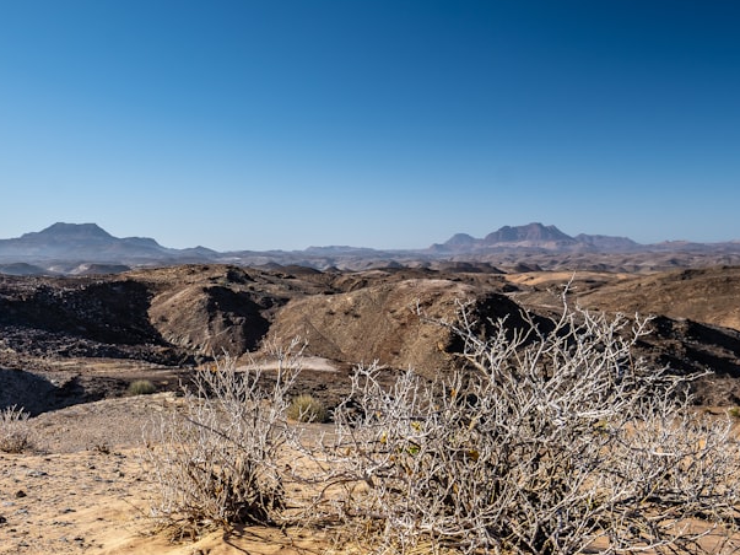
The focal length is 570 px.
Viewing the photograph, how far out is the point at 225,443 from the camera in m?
3.88

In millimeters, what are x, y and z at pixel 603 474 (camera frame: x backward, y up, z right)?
(-3126, -1008, 1166)

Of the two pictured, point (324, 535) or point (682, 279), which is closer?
point (324, 535)

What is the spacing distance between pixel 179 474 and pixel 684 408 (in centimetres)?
328

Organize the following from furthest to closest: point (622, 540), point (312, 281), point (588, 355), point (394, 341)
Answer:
point (312, 281)
point (394, 341)
point (588, 355)
point (622, 540)

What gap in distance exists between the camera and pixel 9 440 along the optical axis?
771 cm

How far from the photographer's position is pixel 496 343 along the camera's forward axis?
11.2ft

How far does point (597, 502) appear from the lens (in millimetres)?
3110

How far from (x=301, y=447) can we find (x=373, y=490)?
1.51 feet

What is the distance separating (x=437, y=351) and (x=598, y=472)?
697 inches

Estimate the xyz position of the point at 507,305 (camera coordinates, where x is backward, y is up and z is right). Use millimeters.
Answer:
(-24471, -1136, 5487)

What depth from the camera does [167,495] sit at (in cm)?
381

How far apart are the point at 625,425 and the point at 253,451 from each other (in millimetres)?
2226

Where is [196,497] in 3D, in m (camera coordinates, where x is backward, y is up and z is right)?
(-3.84, -1.54, -1.22)

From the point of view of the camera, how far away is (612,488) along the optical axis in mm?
2972

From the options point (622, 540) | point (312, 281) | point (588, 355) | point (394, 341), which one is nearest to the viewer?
point (622, 540)

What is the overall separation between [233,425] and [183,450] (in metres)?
0.46

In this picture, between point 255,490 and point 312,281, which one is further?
point 312,281

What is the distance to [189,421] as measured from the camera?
12.6 feet

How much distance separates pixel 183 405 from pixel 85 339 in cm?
1462

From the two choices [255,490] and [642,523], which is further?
[255,490]

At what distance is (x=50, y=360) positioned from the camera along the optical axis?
63.6ft

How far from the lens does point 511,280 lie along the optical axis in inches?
2733
